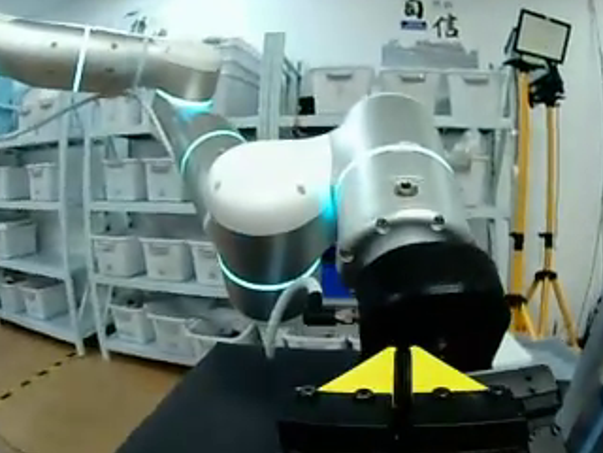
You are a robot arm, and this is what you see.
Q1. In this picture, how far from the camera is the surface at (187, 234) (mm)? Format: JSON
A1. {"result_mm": 2540}

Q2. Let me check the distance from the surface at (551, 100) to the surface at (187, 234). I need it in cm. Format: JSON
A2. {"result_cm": 228.1}

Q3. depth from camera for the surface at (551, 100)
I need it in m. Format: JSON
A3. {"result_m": 1.626}

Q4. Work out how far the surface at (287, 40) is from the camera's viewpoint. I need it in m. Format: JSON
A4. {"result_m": 2.337}

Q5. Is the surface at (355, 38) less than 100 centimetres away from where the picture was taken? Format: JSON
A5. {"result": false}

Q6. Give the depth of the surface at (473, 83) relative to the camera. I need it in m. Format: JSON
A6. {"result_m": 1.645}

